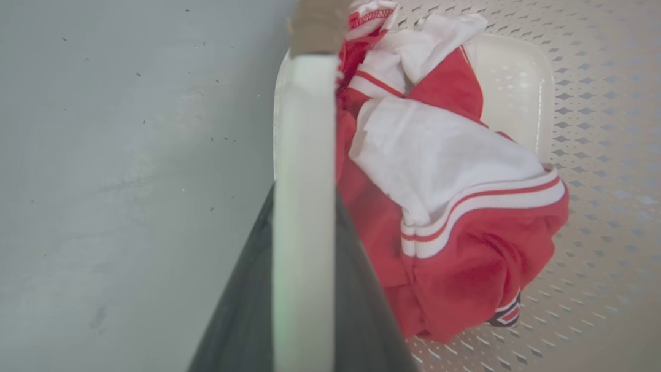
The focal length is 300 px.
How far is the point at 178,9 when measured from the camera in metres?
0.19

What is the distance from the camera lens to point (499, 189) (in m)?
0.17

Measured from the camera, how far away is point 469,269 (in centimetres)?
18.1

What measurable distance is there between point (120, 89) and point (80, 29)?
0.04 meters

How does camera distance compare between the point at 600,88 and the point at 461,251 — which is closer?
the point at 461,251

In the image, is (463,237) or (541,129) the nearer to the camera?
(463,237)

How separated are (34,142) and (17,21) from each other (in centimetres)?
7.8

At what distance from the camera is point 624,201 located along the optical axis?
0.25 metres

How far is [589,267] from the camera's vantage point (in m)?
0.26

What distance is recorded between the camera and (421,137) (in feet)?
0.55

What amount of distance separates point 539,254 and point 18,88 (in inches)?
13.55

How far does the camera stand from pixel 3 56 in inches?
6.45

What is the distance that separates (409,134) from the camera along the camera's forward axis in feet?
0.55

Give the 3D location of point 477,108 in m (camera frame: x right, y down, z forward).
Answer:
(0.110, -0.058, 0.227)

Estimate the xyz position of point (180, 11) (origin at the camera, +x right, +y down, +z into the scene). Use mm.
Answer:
(-102, -118, 188)

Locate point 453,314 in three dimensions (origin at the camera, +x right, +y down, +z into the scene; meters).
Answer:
(0.069, 0.072, 0.175)

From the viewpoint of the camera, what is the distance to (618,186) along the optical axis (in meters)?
0.26

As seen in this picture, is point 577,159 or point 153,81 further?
point 577,159

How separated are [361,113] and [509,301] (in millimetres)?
146

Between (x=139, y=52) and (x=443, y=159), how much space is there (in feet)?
0.68

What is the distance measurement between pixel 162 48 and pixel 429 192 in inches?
7.68
